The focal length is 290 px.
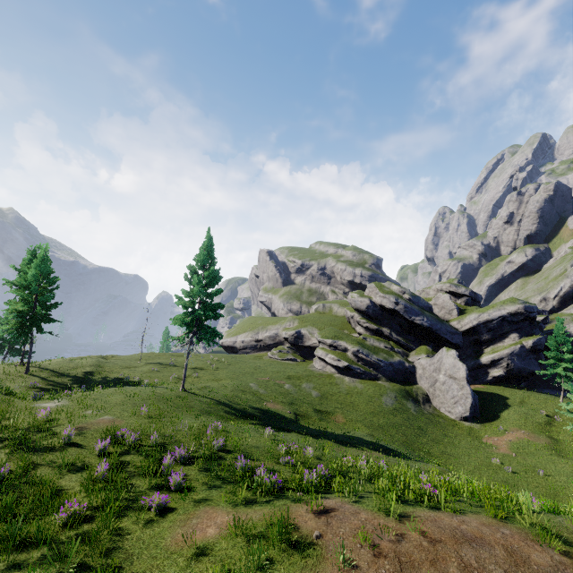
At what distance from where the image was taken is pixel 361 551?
7.71 meters

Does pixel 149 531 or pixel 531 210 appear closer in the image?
pixel 149 531

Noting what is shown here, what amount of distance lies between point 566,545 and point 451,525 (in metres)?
3.16

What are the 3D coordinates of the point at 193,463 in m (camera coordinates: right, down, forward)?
(-4.21, 8.04, 13.03)

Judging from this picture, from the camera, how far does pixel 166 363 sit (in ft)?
132

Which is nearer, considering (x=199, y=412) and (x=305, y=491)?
(x=305, y=491)

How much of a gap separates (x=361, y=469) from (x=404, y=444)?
607 inches

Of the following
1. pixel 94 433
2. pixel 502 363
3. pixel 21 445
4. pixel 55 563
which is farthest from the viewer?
pixel 502 363

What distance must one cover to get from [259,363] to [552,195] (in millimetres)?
93488

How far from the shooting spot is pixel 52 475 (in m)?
11.3

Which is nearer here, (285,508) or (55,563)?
(55,563)

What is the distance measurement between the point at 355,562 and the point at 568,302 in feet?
231

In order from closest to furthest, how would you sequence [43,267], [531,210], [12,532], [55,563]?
1. [55,563]
2. [12,532]
3. [43,267]
4. [531,210]

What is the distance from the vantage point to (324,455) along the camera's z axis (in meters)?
17.4

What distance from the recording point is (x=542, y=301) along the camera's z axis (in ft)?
182

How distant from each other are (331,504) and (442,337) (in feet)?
138

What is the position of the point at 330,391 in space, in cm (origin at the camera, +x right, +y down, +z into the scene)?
(570, 1354, 3688)

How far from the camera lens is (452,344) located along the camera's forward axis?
45281mm

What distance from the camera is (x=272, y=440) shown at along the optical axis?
1772cm

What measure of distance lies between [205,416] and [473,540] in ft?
57.7

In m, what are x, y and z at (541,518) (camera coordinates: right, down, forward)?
(8.72, 7.95, 9.80)

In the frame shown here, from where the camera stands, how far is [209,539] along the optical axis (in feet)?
26.5

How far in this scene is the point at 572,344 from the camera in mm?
44125
